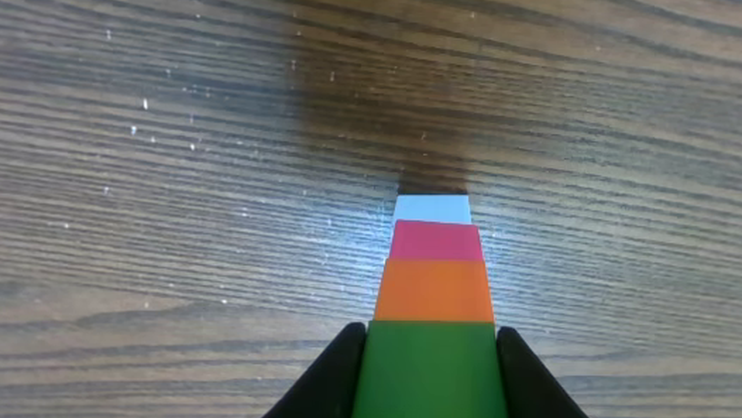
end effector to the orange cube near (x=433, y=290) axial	1.0 cm
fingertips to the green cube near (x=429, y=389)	2.1 cm
